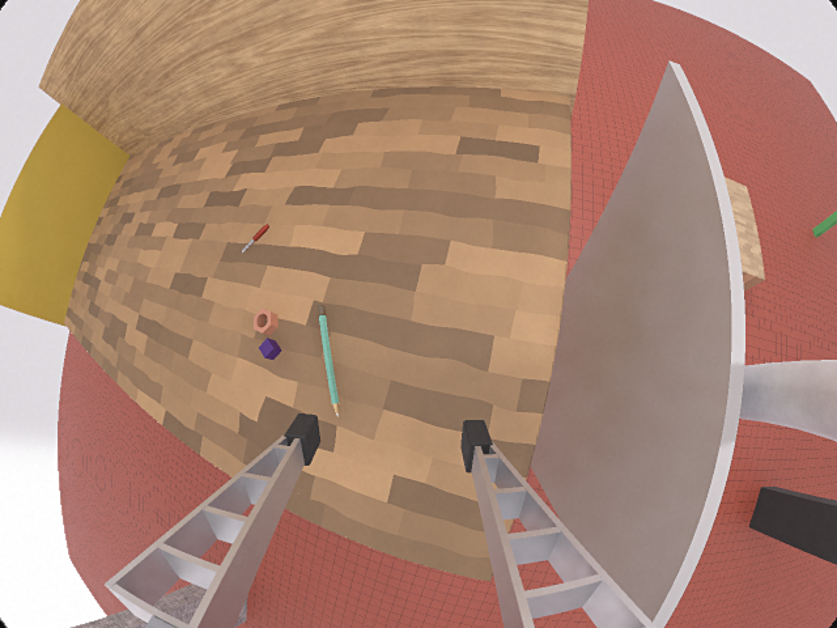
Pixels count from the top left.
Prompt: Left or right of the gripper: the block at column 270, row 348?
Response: left

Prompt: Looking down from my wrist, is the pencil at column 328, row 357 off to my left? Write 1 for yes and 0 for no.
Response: 1

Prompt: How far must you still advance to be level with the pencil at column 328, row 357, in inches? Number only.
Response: 9.8

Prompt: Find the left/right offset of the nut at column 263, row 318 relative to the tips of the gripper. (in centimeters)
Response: left 21.0

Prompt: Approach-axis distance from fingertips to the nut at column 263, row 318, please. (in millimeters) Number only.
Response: 302

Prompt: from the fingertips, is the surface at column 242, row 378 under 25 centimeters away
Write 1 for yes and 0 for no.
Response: 0

